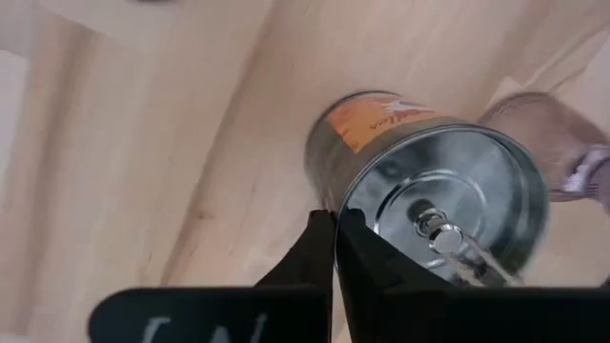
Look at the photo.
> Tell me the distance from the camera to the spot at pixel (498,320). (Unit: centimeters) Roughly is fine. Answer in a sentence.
The distance between the lens and the spot at pixel (498,320) is 4cm.
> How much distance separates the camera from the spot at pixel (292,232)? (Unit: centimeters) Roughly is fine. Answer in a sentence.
The spot at pixel (292,232) sits 20cm from the camera.
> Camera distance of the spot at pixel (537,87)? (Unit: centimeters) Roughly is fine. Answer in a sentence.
Looking through the camera, the spot at pixel (537,87) is about 18cm away.
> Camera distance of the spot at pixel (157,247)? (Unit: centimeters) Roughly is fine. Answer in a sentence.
From where the picture was taken, the spot at pixel (157,247) is about 19cm away.
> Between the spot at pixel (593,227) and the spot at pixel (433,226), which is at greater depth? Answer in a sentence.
Comparing the spot at pixel (433,226) and the spot at pixel (593,227), the more distant object is the spot at pixel (593,227).
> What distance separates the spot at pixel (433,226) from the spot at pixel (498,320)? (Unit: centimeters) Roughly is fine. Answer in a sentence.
The 3D distance between the spot at pixel (433,226) and the spot at pixel (498,320) comes to 8cm.
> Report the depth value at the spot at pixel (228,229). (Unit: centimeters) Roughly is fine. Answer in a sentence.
The camera's distance to the spot at pixel (228,229) comes out to 19cm.
